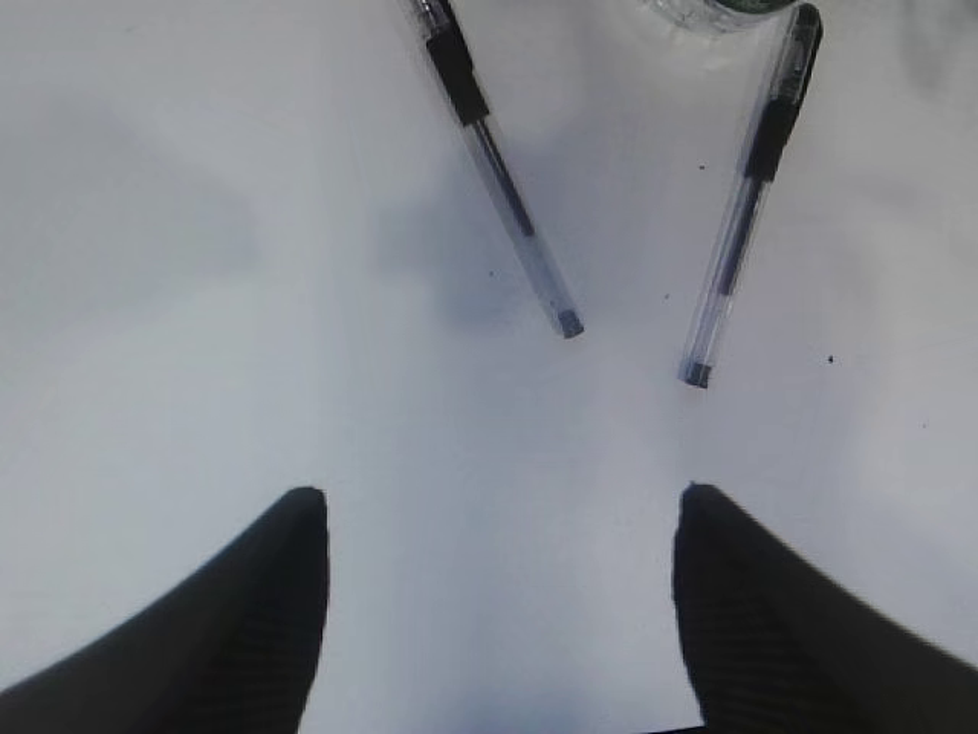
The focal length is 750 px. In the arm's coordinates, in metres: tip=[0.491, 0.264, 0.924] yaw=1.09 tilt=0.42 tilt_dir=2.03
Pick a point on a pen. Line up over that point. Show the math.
Pen: at (796, 60)
Going straight down, the gripper lands at: (391, 417)
Offset right in the picture ≈ 0.153 m
Offset up in the picture ≈ 0.134 m
Picture right, in the arm's axes = (cos(yaw), sin(yaw)) = (cos(1.09), sin(1.09)) = (0.462, 0.887)
Picture up, in the arm's axes = (-sin(yaw), cos(yaw)) = (-0.887, 0.462)
Move = offset right × picture right + offset up × picture up = 0.153 × (0.462, 0.887) + 0.134 × (-0.887, 0.462) = (-0.048, 0.198) m
Goal = tip + move = (0.491, 0.264) + (-0.048, 0.198) = (0.443, 0.462) m
Length of the move = √((-0.048)² + 0.198²) = 0.204 m
Lined up already (within 0.02 m)? 0.204 ≥ 0.02, so no
